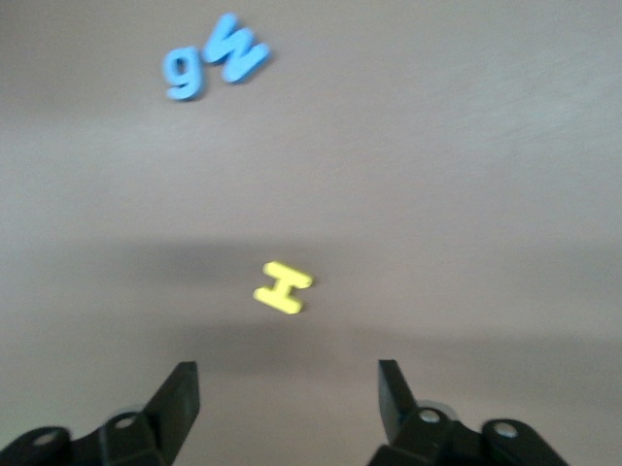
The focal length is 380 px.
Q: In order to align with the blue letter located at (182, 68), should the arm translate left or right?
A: left
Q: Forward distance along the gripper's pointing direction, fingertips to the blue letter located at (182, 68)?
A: 11.4 centimetres
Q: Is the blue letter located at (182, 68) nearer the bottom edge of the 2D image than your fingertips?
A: no
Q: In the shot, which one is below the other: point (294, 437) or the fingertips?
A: point (294, 437)
